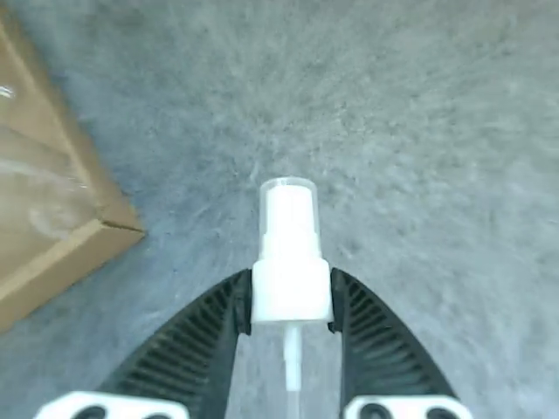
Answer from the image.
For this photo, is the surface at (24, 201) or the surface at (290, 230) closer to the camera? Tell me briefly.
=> Going with the surface at (290, 230).
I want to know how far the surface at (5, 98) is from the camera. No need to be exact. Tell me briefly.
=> Maybe 8 inches.
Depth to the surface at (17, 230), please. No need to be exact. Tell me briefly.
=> Close to 8 inches.
